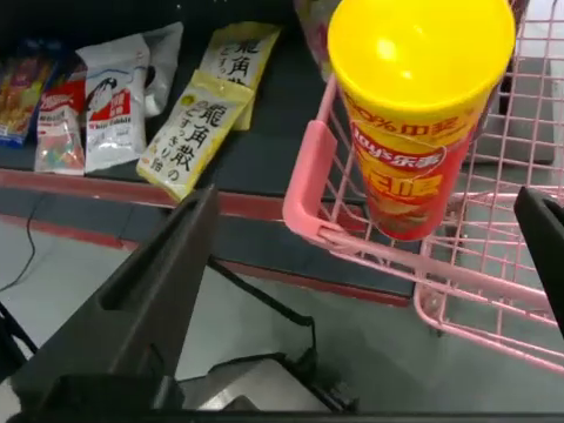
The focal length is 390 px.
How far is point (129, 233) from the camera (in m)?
1.119
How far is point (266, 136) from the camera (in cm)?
54.1
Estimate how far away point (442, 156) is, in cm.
17.7
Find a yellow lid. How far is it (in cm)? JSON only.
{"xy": [420, 51], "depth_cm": 13.5}
